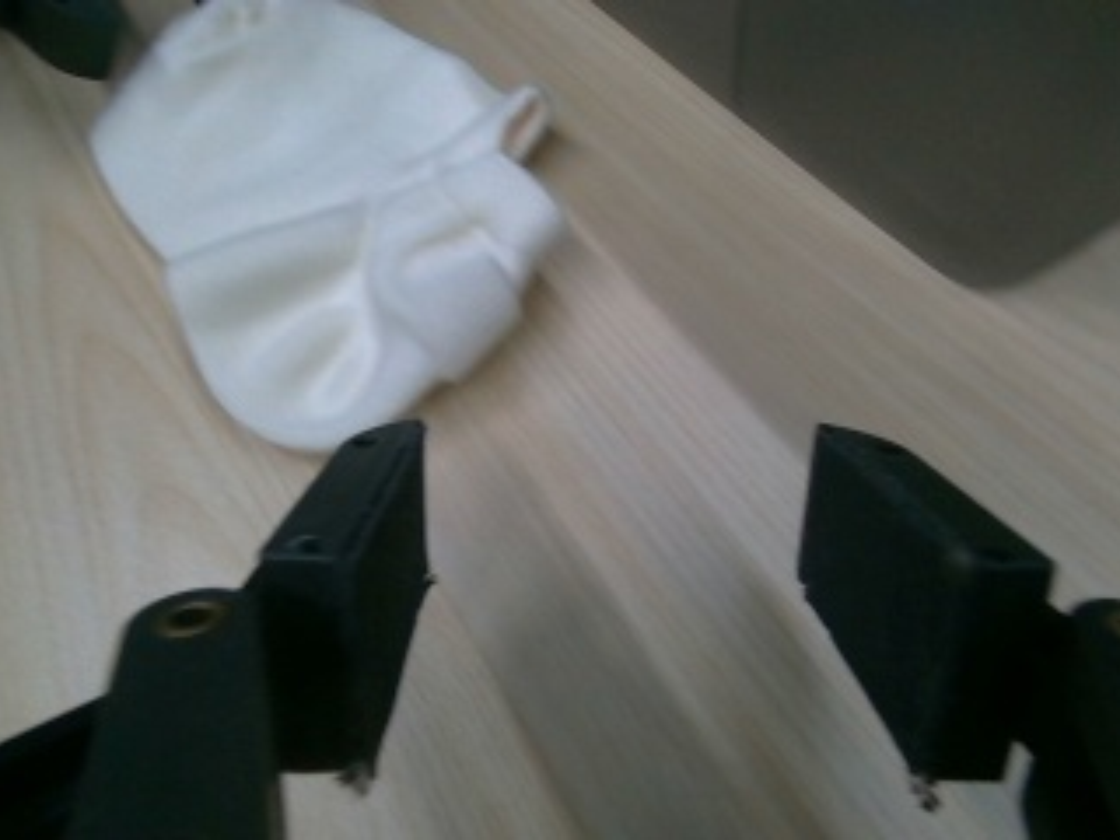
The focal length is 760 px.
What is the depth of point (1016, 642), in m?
0.066
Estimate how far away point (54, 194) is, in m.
0.185
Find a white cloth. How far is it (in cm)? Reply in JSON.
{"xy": [309, 145], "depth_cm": 17.7}
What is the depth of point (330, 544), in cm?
6.7
